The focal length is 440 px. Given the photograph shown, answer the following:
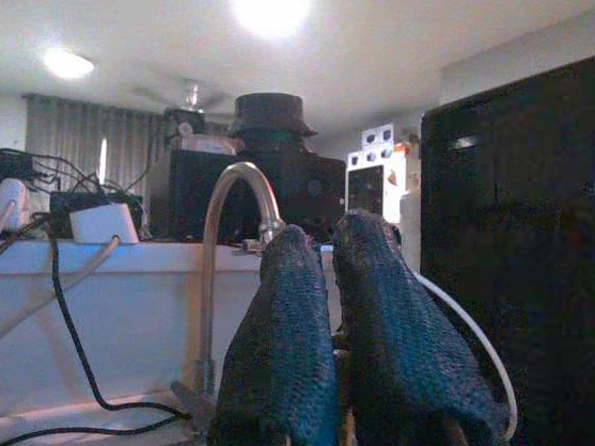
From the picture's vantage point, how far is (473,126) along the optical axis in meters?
0.53

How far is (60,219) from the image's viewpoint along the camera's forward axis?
48.1 centimetres

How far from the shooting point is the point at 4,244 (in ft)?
1.41

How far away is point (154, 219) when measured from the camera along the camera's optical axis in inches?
28.12

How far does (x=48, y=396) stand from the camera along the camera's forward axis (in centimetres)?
47.8

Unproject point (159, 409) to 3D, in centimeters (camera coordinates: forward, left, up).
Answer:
(51.9, 16.9, -22.8)

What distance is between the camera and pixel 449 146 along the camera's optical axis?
556 mm

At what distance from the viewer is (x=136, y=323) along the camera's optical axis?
523mm

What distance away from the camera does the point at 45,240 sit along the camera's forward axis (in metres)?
0.46

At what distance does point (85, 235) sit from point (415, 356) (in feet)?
1.56

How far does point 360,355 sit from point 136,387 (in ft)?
1.75

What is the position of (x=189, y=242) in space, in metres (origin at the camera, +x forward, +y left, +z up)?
(0.554, 0.141, -0.027)

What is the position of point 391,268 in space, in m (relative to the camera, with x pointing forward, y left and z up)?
(0.074, -0.016, -0.008)

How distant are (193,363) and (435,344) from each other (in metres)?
0.51

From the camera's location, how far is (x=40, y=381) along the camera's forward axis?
47.2 cm

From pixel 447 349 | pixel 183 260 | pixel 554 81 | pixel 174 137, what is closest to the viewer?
pixel 447 349

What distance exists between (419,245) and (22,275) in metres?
0.49

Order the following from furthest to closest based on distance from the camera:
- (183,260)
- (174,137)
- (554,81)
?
(174,137)
(183,260)
(554,81)

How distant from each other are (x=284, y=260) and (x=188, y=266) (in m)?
0.49

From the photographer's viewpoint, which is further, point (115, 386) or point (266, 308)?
point (115, 386)

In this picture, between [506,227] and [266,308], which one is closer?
[266,308]

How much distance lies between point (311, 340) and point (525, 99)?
1.657ft

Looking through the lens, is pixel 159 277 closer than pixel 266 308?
No
